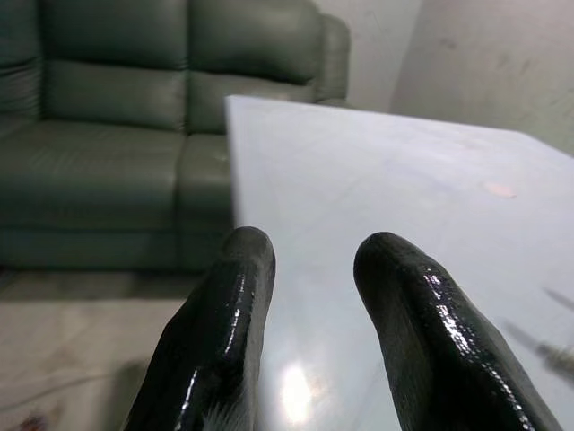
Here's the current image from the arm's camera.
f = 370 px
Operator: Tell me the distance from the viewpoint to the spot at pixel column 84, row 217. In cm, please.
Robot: 92.8 centimeters
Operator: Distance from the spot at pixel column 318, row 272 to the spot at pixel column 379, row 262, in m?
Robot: 0.195 meters
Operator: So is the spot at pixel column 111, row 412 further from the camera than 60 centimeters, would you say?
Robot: Yep
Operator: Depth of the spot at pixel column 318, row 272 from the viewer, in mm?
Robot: 281 millimeters
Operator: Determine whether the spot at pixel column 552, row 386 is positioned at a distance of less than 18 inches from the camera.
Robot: Yep
